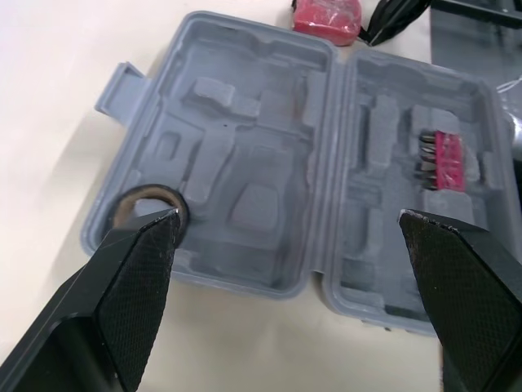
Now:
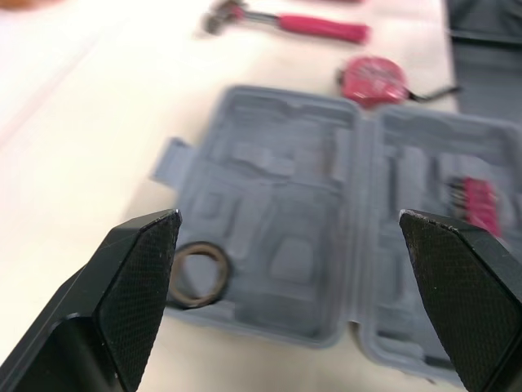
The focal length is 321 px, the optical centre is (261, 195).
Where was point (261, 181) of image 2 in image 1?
[224, 122]
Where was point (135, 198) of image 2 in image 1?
[77, 133]
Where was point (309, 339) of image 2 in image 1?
[271, 289]
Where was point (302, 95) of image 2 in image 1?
[273, 29]
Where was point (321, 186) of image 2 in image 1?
[290, 131]
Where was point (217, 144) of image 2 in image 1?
[175, 77]
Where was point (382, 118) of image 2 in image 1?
[357, 62]
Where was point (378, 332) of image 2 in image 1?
[342, 283]
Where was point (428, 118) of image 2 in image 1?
[405, 66]
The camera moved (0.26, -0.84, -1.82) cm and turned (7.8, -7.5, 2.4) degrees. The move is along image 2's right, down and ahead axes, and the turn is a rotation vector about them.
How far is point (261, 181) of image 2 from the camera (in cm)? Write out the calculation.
Match in image 1: (224, 122)
Lens distortion: small
Corrected for the turn = (224, 122) rotated by (-7.8, 7.5, -2.4) degrees = (265, 168)
Disparity in y = 168 - 181 = -13 px
Pixels from centre = 168 - 195 = -27 px
Depth = (focal length * move down - pixels from centre * move ahead) / disparity = (321 * (-0.84) - (-27) * (-1.82)) / (-13) = (-269.64 - 49.14) / (-13) = -318.78 / (-13) = 24.5 cm
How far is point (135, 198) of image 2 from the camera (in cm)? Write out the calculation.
Match in image 1: (77, 133)
Lens distortion: small
Corrected for the turn = (77, 133) rotated by (-7.8, 7.5, -2.4) degrees = (130, 186)
Disparity in y = 186 - 198 = -12 px
Pixels from centre = 186 - 195 = -9 px
Depth = (focal length * move down - pixels from centre * move ahead) / disparity = (321 * (-0.84) - (-9) * (-1.82)) / (-12) = (-269.64 - 16.38) / (-12) = -286.02 / (-12) = 23.8 cm
